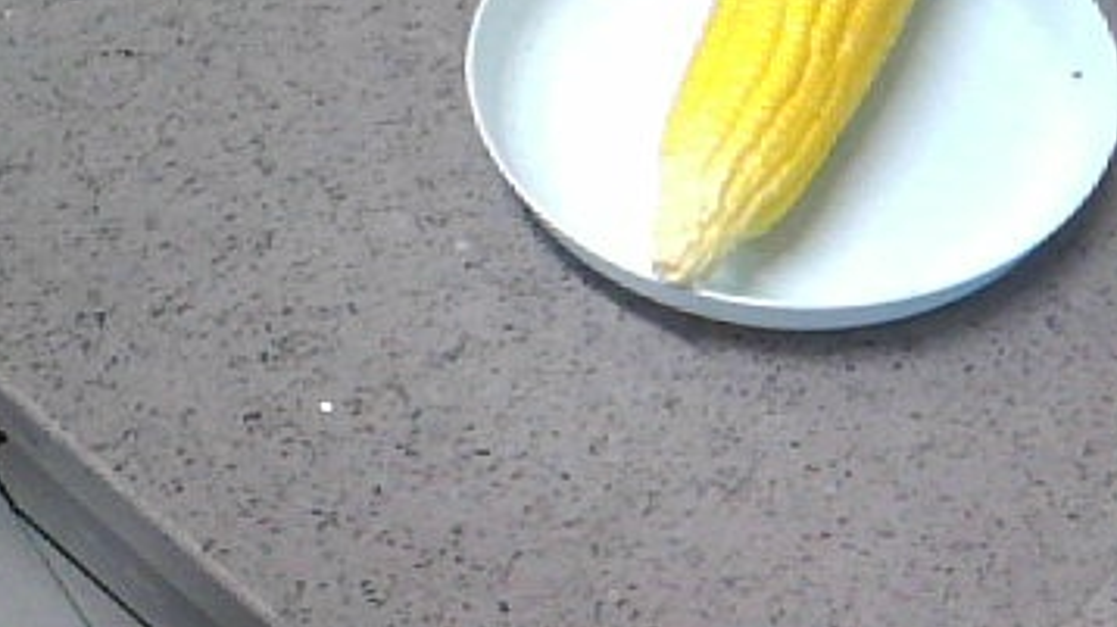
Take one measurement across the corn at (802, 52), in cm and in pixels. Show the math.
Real size ≈ 4.6 cm
Endpoints: (714, 10), (869, 84)
Size in pixels = sqrt((869 - 714)^2 + (84 - 10)^2) = 172 px
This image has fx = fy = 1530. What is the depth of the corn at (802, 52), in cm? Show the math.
Depth = focal length * real size / size in pixels = 1530 * 4.6 / 172 = 40.9 cm
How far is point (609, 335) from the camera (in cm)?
40.5
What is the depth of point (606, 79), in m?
0.450
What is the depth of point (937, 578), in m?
0.369
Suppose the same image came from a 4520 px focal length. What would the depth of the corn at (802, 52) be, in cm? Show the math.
Depth = focal length * real size / size in pixels = 4520 * 4.6 / 172 = 120.9 cm
